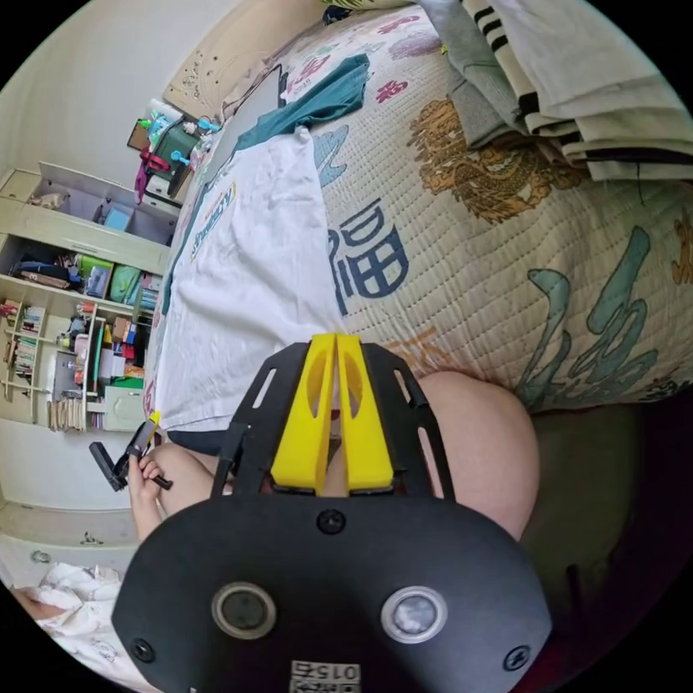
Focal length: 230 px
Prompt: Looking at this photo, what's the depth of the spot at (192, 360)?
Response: 426 millimeters

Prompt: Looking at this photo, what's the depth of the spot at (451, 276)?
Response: 177 millimeters

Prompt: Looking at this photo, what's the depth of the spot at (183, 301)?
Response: 529 millimeters

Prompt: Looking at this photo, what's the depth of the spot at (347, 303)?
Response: 232 millimeters

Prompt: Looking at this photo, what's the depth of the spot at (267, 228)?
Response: 307 millimeters

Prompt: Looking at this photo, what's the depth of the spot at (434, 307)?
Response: 186 millimeters

